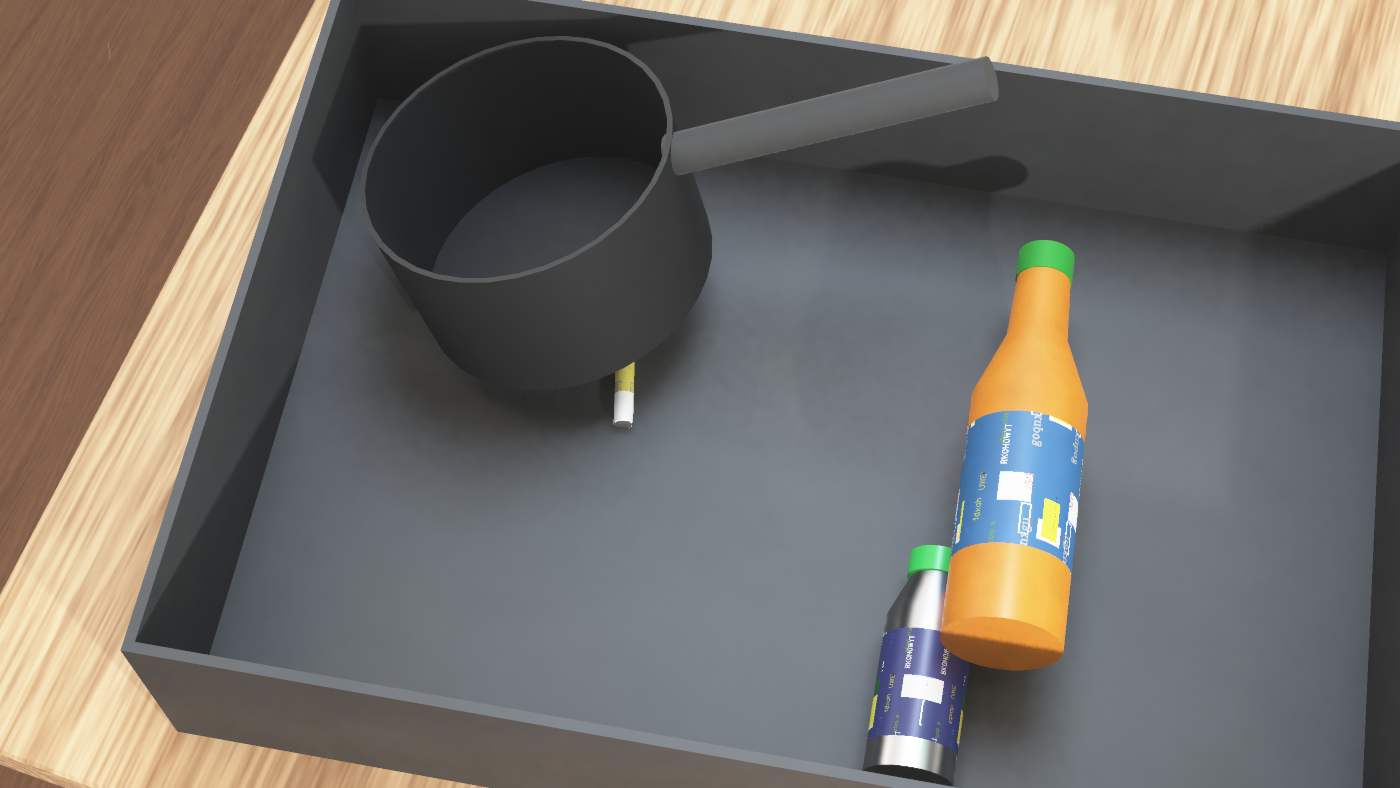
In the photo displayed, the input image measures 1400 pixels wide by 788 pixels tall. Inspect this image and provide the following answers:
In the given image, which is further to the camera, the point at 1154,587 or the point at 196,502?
the point at 1154,587

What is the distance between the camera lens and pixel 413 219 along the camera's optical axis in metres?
1.181

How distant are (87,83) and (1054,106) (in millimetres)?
1430

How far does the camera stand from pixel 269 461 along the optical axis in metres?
1.159

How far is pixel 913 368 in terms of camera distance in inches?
46.60

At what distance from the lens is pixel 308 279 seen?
118.0 cm

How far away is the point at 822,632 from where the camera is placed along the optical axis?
111.4 centimetres

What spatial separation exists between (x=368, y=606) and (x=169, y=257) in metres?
1.162

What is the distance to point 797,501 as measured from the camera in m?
1.148

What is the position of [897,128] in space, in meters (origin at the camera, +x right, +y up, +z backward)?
(0.110, 0.148, -1.196)

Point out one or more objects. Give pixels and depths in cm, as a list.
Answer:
- pot [562,177]: 122.2 cm
- bottle [917,681]: 105.5 cm

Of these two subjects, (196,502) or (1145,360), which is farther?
(1145,360)

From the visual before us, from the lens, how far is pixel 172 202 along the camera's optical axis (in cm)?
222.4

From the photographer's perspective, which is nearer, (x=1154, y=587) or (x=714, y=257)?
(x=1154, y=587)

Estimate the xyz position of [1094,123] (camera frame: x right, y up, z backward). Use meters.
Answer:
(0.213, 0.146, -1.158)

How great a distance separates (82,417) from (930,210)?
3.801ft

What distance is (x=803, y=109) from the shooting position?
1.060 m

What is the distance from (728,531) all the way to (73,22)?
57.33 inches
